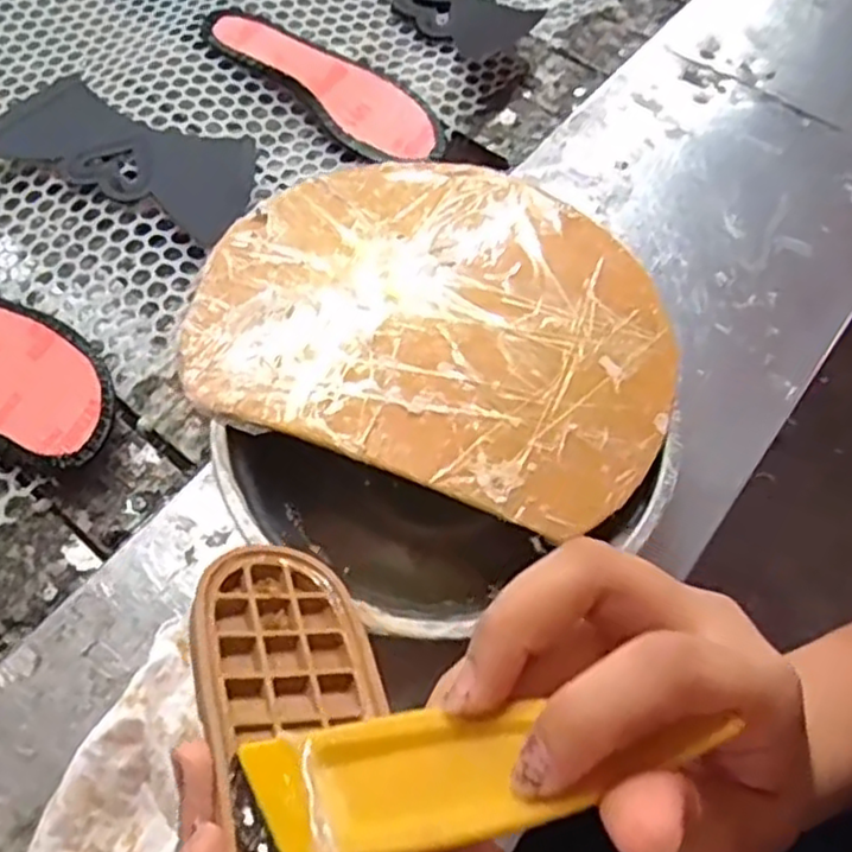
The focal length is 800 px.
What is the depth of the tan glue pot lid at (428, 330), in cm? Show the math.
Edges: (206, 258), (669, 430)
Actual size ≈ 25.6 cm
Size in the image = √((669 - 206)² + (430 - 258)²) = 494 px
Depth = focal length · actual size / size in the image = 800 · 25.6 / 494 = 41.5 cm
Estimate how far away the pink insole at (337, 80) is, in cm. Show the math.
Edges: (209, 22), (438, 152)
Actual size ≈ 20.5 cm
Size in the image = √((438 - 209)² + (152 - 22)²) = 263 px
Depth = focal length · actual size / size in the image = 800 · 20.5 / 263 = 62.4 cm
